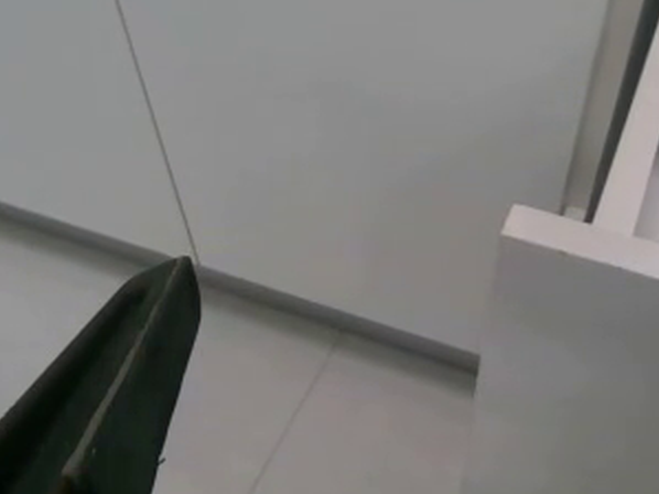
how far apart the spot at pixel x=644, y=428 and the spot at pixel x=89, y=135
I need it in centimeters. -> 58.7 centimeters
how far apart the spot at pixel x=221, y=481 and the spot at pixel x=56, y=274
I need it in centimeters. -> 37.3 centimeters
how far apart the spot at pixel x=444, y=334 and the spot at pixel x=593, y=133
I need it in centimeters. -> 29.6 centimeters
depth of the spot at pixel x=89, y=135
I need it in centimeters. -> 71.8 centimeters
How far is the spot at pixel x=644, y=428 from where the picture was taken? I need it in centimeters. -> 29.7 centimeters
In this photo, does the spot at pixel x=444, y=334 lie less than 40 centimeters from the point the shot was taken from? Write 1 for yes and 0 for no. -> 0
